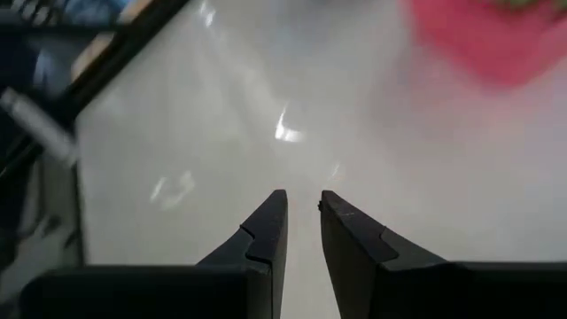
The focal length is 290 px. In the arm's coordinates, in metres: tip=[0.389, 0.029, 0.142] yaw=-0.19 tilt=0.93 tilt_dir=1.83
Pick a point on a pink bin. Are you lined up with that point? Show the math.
Pink bin: at (507, 42)
Going straight down, the gripper lands at: (388, 249)
Gap right in the image ≈ 0.115 m
Gap up in the image ≈ 0.147 m
Image right, in the arm's axes = (cos(yaw), sin(yaw)) = (cos(-0.19), sin(-0.19)) = (0.982, -0.189)
Image up, in the arm's axes = (-sin(yaw), cos(yaw)) = (0.189, 0.982)
Move = gap right * image right + gap up * image up = 0.115 * (0.982, -0.189) + 0.147 * (0.189, 0.982) = (0.141, 0.123) m
Goal = tip + move = (0.389, 0.029) + (0.141, 0.123) = (0.530, 0.152) m
Length of the move = sqrt(0.141^2 + 0.123^2) = 0.187 m
Lined up (within 0.02 m)? 0.187 >= 0.02, so no
